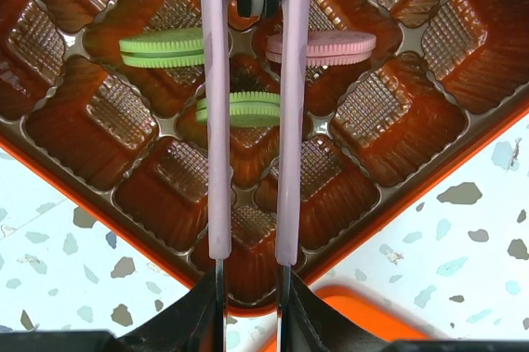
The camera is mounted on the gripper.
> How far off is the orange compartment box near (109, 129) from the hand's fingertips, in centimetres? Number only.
10.8
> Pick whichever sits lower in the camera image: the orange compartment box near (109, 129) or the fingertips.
the fingertips
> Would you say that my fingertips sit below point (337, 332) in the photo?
no
